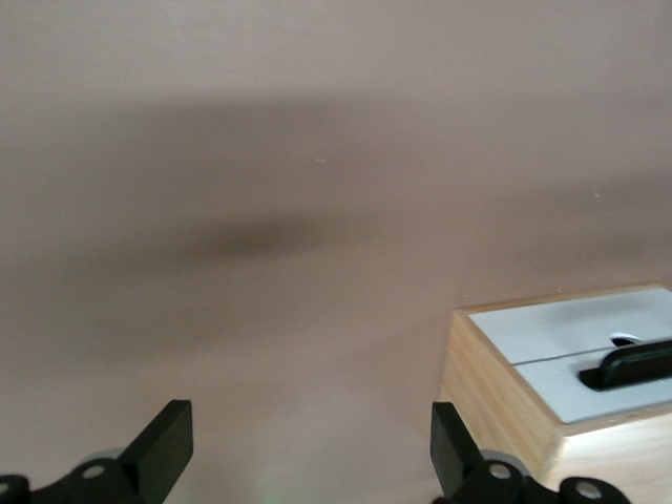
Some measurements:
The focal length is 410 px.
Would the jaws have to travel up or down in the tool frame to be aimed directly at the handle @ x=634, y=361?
down
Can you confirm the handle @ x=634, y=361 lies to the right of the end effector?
yes
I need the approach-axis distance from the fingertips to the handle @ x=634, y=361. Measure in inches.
9.2
